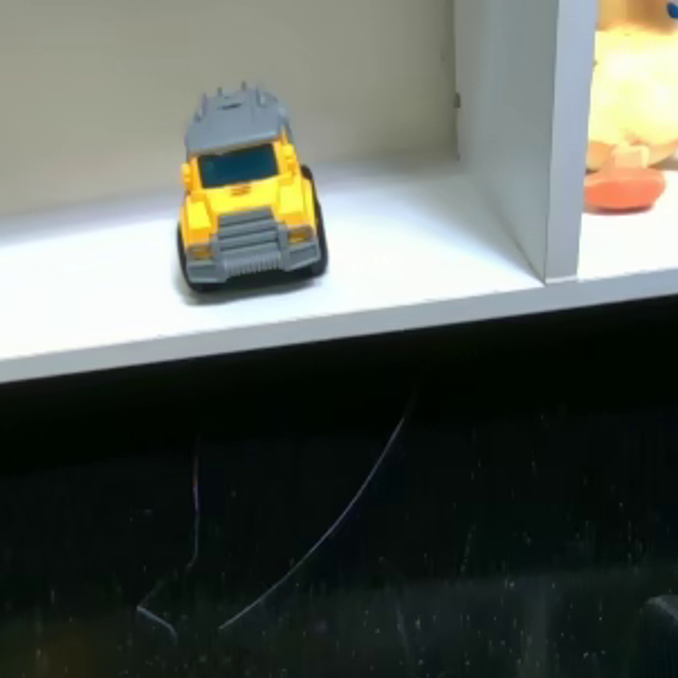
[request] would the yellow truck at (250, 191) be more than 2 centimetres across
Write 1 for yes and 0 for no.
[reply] 1
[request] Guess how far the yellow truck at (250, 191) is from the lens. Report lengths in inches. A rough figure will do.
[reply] I'd say 12 inches.
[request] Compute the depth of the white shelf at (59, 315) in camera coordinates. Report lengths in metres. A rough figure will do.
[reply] Depth: 0.34 metres.
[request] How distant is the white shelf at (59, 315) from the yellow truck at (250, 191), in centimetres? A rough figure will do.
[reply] Straight line: 10 centimetres.
